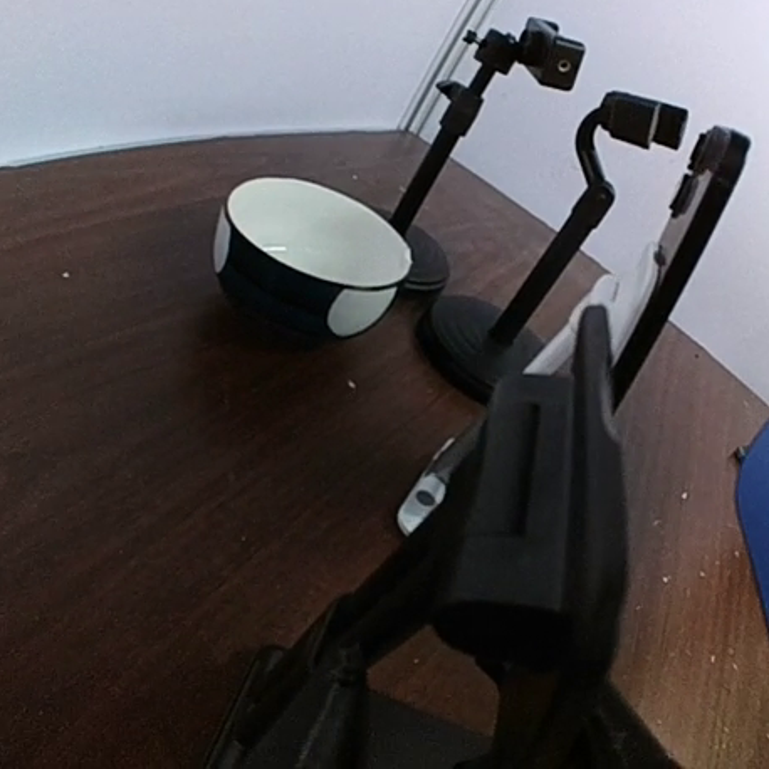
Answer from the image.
How far ahead, along the approach direction, is the stand at (476, 341) from the gripper fingers? Measure in centimeters. Approx. 30.5 cm.
Find the left/right offset of the stand at (476, 341) relative to the tips of the gripper. Measure in centimeters. Looks like 1.1 cm to the right.
